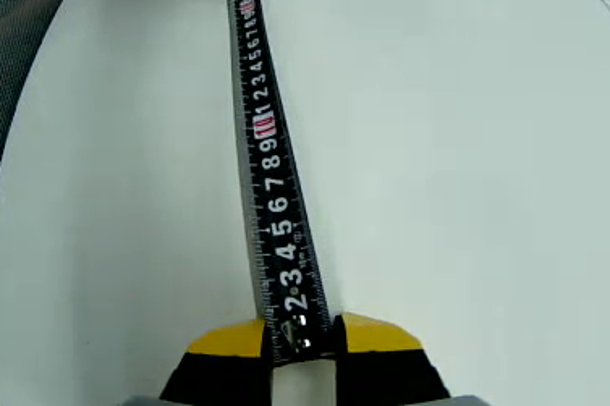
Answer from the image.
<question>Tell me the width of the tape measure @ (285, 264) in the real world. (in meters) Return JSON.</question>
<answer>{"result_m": 0.025}</answer>
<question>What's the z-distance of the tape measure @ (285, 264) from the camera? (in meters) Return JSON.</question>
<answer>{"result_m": 0.128}</answer>
